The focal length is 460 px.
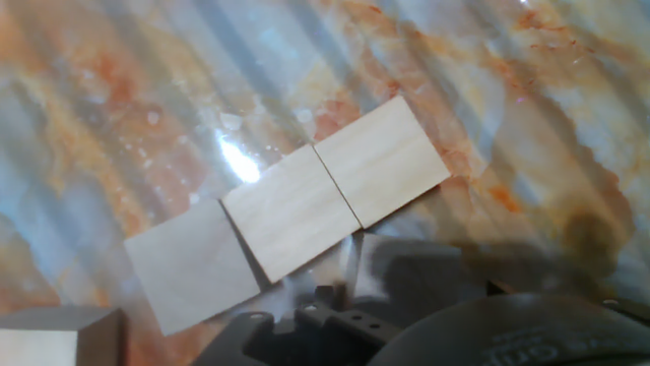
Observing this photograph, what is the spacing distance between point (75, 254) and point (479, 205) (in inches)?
9.18

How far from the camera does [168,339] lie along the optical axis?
25.9cm

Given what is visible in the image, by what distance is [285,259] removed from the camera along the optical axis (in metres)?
0.21

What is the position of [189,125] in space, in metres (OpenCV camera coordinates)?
(-0.082, -0.034, 0.265)

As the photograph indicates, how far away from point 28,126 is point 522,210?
288mm

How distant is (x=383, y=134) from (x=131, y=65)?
153mm

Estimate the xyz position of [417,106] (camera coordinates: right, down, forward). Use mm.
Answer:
(51, -47, 273)

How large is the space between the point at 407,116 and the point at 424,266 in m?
0.07

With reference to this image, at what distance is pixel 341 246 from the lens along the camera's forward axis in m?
0.27

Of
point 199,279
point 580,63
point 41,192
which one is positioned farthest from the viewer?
point 580,63

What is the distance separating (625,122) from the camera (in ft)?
0.92

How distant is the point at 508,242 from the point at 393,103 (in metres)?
0.12

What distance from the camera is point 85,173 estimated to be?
0.856 feet

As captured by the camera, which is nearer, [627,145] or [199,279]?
[199,279]

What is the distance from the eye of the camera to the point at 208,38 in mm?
268

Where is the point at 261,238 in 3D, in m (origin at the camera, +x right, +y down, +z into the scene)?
(-0.033, 0.025, 0.215)

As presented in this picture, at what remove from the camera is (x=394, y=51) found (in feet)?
0.90

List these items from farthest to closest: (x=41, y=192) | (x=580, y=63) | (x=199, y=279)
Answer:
(x=580, y=63)
(x=41, y=192)
(x=199, y=279)

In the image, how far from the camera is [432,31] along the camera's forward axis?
0.28 m

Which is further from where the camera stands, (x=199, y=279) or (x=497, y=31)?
(x=497, y=31)

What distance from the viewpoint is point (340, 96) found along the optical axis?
0.888 feet

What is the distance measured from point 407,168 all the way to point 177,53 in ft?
0.49

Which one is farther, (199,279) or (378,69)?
(378,69)
